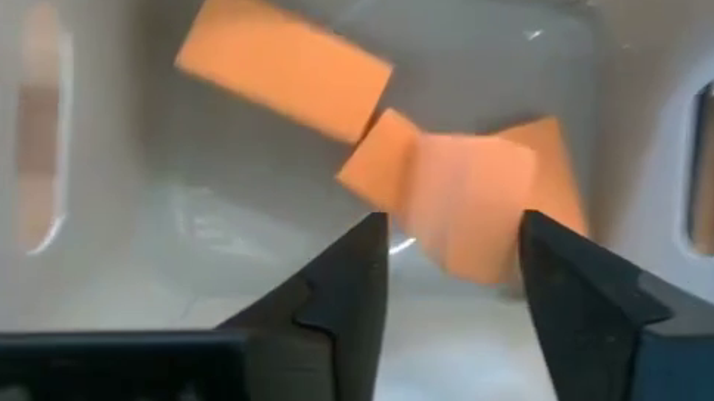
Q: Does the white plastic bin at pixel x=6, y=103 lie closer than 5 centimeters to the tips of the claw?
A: no
